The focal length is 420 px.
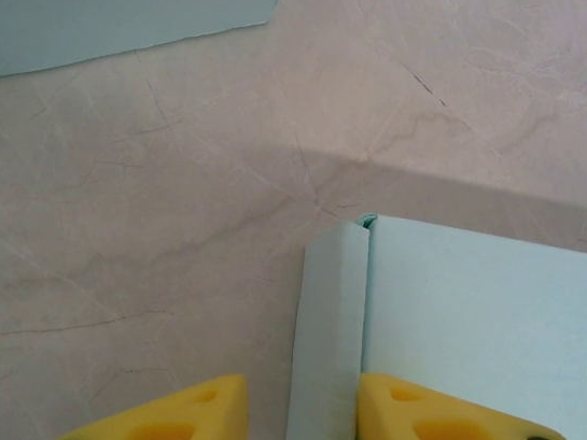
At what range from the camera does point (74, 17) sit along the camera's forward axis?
112 mm

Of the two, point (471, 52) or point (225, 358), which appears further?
point (471, 52)

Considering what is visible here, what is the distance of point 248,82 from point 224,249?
0.06 meters

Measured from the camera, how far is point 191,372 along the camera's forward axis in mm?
120

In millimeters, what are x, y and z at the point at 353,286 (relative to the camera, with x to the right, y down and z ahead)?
(13, 15, 93)

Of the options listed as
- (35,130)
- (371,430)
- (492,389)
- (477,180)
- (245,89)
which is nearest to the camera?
(371,430)

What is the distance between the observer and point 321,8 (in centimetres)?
16.1

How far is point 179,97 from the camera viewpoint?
0.14 metres

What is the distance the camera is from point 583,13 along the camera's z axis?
20.8cm

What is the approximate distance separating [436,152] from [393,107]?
0.079 feet

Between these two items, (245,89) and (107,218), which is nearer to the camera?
(107,218)

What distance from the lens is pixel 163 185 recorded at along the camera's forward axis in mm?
129

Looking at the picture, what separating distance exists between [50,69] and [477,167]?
0.500 feet

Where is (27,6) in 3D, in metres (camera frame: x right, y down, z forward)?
(-0.064, -0.051, 0.103)

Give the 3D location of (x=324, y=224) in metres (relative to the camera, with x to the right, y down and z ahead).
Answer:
(0.011, 0.002, 0.142)

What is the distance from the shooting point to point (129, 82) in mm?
133

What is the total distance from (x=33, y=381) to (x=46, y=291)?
0.02 m

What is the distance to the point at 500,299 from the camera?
0.11m

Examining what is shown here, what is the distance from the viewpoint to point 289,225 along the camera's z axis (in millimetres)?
138

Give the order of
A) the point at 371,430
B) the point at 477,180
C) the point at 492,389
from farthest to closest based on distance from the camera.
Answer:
the point at 477,180
the point at 492,389
the point at 371,430

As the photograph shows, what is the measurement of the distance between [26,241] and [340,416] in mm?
94

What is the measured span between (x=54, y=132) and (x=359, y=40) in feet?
0.36

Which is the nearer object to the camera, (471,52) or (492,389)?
(492,389)
